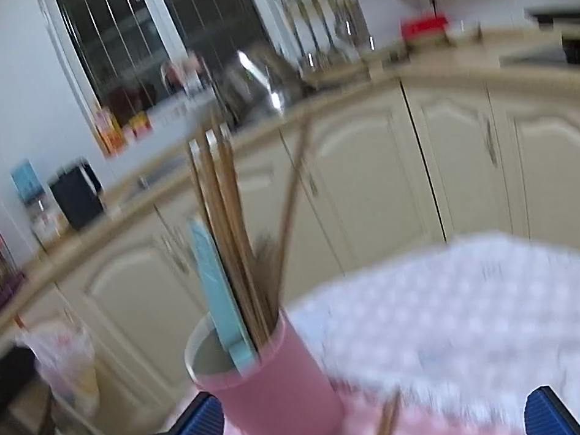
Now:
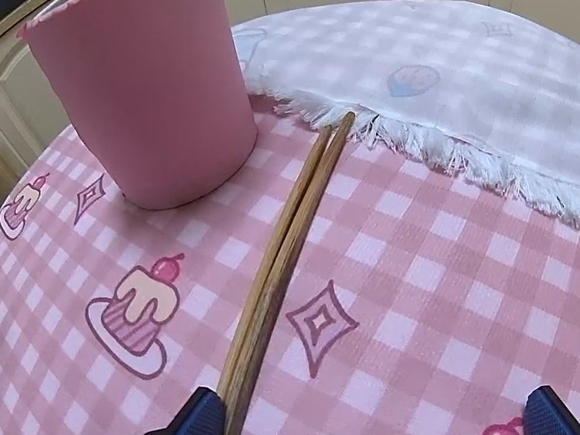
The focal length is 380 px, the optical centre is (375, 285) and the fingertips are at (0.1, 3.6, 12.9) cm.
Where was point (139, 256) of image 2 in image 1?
out of view
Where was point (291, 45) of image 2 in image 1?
[350, 325]
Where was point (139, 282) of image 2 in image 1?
out of view
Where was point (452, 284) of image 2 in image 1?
out of view
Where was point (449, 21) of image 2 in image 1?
[456, 273]
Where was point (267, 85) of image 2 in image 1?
[341, 373]
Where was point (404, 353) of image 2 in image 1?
out of view
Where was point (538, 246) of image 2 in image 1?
out of view
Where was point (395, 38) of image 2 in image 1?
[419, 307]
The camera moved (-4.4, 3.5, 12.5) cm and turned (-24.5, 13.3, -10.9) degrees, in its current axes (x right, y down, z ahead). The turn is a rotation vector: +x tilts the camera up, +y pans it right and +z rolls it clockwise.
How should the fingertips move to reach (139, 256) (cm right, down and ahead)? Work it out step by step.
Same point in image 1: out of view, so can't triangulate
Estimated depth ≈ 14.6 cm
Right of the camera ≈ -10.6 cm
Down from the camera ≈ -1.3 cm
From the fingertips = (right, down, depth) - fingertips = (-10.6, -1.3, 14.6) - (0.1, 3.6, 12.9) = (-10.7, -4.9, 1.7) cm
If I closed now, would that point be between the fingertips? no
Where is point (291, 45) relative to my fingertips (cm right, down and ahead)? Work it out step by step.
Same point in image 1: (350, 325)
Lens distortion: too large to triangulate
Estimated depth ≈ 21.9 cm
Right of the camera ≈ -5.8 cm
Down from the camera ≈ -16.5 cm
From the fingertips = (right, down, depth) - fingertips = (-5.8, -16.5, 21.9) - (0.1, 3.6, 12.9) = (-5.9, -20.1, 9.0) cm
If I closed now, would that point be between the fingertips? no
